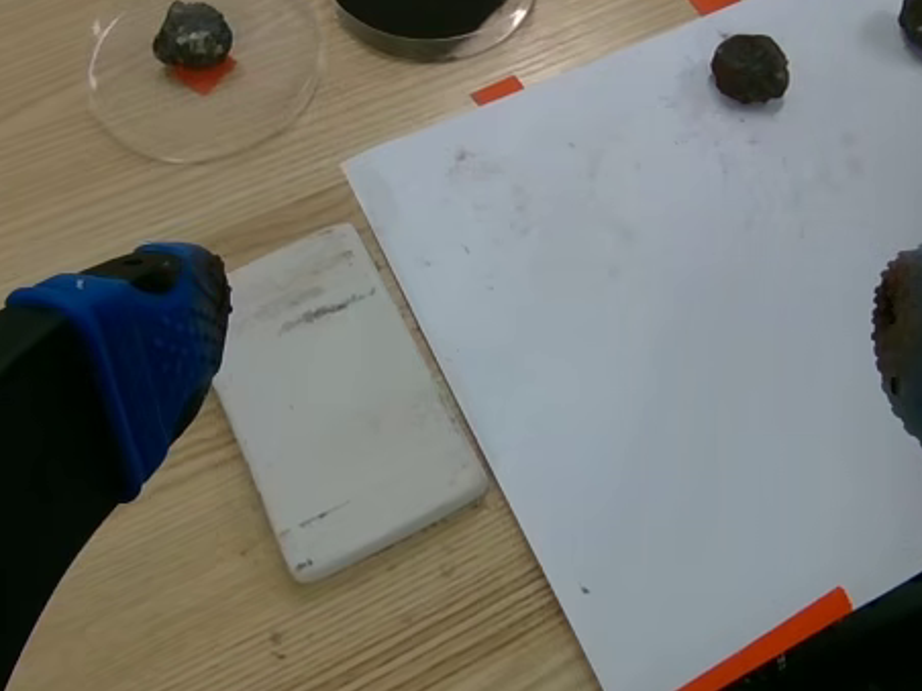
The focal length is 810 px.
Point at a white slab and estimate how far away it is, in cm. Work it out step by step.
Position in the image: (357, 453)
Opposite edges: (257, 260), (397, 541)
Span in pixels = sqrt((397 - 257)^2 + (541 - 260)^2) = 314 px
True span: about 10.4 cm
Depth = focal length * true span / span in pixels = 810 * 10.4 / 314 = 26.8 cm
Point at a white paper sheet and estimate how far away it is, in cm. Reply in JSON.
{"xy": [637, 263], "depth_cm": 28.2}
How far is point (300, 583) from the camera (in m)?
0.238
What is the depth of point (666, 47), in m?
0.323
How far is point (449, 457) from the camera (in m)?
0.244
